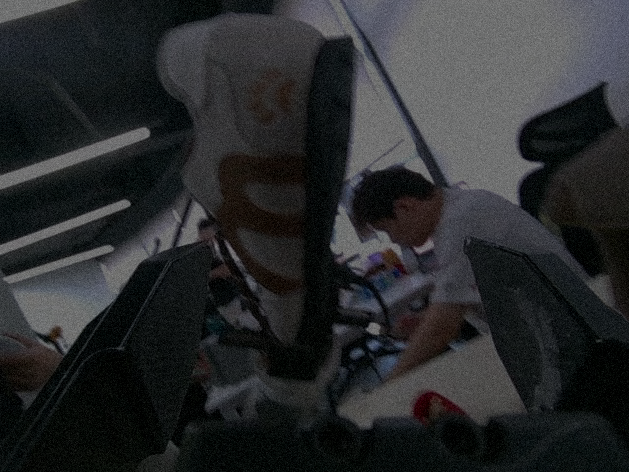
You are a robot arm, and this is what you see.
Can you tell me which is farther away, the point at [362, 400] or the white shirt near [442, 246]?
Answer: the white shirt near [442, 246]
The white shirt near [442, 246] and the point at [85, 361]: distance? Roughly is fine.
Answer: 97 centimeters
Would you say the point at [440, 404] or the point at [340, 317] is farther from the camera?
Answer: the point at [440, 404]
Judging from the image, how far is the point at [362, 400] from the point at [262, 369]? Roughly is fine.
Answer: 52 centimeters
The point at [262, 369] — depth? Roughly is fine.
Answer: 27 centimeters
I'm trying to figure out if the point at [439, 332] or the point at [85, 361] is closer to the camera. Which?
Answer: the point at [85, 361]
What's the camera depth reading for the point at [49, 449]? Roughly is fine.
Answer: 5 centimeters
